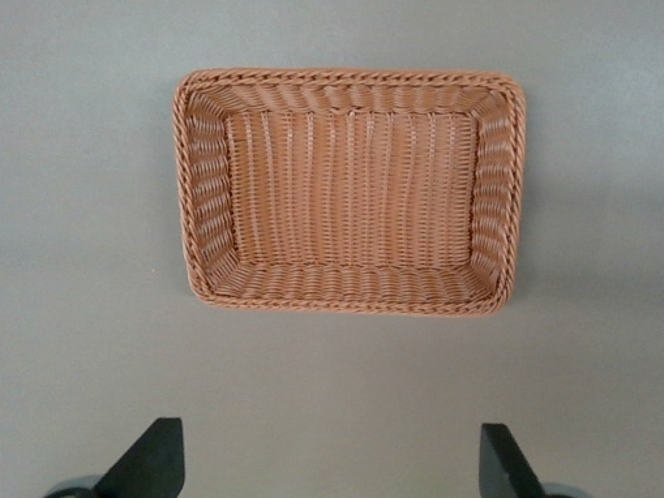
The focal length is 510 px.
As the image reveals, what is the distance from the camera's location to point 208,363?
0.647 m

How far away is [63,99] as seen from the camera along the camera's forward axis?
0.588 meters

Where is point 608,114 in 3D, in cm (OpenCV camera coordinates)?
(29.7, -14.5, 52.5)

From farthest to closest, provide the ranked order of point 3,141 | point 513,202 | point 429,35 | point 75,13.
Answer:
point 3,141, point 75,13, point 429,35, point 513,202

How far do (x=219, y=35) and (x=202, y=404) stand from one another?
44.7cm

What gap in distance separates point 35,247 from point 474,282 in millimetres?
525

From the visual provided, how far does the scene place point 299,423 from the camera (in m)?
0.653

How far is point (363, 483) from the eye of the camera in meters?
0.665

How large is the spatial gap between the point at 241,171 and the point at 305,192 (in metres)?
0.075

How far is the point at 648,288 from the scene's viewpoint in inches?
22.15

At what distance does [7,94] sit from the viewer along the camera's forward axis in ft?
1.947

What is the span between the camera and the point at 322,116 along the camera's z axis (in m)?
0.553

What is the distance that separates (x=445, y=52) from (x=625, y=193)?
0.253 metres

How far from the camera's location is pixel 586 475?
627mm

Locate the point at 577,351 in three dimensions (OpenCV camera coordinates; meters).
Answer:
(0.297, 0.124, 0.590)

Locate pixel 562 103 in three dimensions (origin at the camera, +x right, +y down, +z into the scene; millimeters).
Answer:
(247, -156, 528)

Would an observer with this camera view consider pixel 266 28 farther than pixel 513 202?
Yes

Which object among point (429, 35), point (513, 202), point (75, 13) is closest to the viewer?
point (513, 202)

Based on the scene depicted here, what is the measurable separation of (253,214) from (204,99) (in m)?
0.135

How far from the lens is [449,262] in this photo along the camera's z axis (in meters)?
0.576

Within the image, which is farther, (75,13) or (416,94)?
(75,13)

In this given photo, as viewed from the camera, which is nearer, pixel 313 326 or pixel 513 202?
pixel 513 202

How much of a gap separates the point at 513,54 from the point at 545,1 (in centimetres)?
5.9
